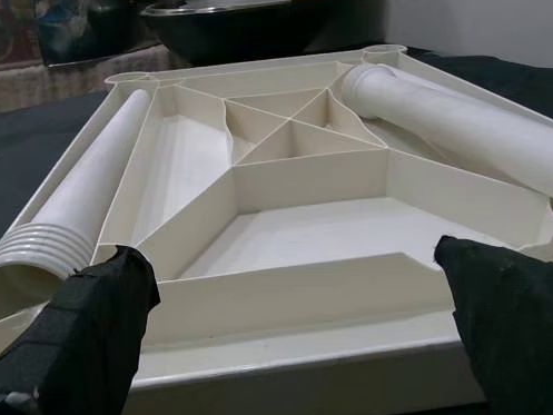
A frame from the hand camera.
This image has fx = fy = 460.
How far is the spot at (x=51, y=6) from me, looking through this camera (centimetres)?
85.8 centimetres.
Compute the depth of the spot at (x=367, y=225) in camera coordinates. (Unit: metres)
0.256 metres.
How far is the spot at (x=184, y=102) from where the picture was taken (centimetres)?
45.1 centimetres.
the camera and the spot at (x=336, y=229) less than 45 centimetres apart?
Yes.
